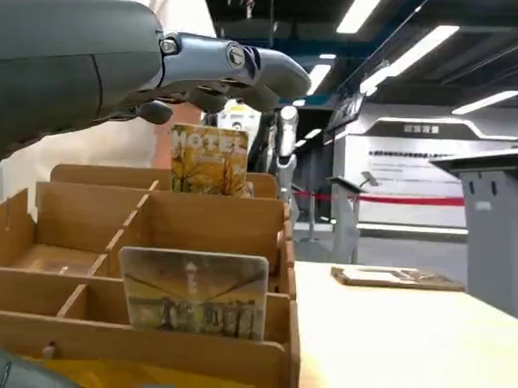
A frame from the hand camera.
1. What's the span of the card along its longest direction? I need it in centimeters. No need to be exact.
5 cm.
